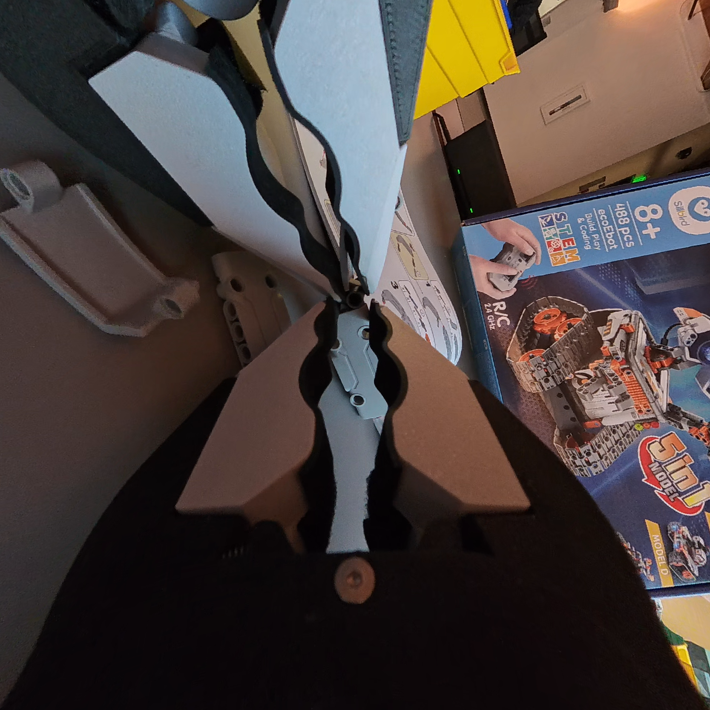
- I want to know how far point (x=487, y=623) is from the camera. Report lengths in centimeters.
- 4.7 centimeters.
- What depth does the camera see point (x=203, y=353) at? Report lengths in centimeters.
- 11.5 centimeters.
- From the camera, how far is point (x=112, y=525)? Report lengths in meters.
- 0.063 meters.
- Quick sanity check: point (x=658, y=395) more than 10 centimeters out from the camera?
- Yes.
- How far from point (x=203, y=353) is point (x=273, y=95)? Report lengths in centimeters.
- 14.7 centimeters.
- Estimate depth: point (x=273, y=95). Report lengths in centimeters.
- 17.4 centimeters.
